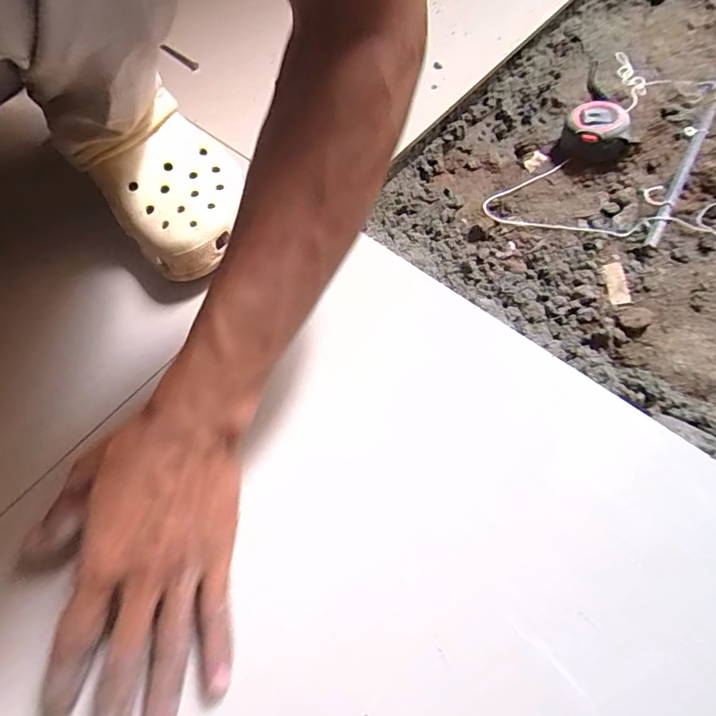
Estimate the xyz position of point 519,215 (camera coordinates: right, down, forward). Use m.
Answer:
(0.158, -0.140, 0.465)

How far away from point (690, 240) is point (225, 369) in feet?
1.429

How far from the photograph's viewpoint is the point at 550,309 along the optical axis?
1.337 feet

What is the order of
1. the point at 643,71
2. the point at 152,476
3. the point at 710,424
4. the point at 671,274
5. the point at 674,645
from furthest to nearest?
1. the point at 643,71
2. the point at 674,645
3. the point at 671,274
4. the point at 710,424
5. the point at 152,476

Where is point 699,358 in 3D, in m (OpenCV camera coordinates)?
(0.276, 0.000, 0.384)

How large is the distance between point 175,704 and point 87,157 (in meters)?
0.382

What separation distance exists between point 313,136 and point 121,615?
275 millimetres

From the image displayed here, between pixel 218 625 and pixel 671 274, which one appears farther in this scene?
pixel 671 274

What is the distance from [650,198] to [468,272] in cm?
20.4

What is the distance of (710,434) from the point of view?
1.140 feet

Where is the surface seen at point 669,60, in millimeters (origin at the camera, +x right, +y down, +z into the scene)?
(353, -337, 538)

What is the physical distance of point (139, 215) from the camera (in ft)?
1.255

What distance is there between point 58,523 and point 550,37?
674 millimetres

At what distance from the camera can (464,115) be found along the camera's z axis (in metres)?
0.503

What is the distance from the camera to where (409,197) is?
46.3 centimetres

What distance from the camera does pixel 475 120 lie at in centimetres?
51.0

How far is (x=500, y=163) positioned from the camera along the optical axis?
0.501m

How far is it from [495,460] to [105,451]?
1.136ft

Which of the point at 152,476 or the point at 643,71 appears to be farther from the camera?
the point at 643,71

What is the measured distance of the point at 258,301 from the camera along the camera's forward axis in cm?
25.6

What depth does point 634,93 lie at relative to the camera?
525mm

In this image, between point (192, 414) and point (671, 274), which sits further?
point (671, 274)

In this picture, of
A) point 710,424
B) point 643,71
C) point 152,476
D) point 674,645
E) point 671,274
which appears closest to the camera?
point 152,476
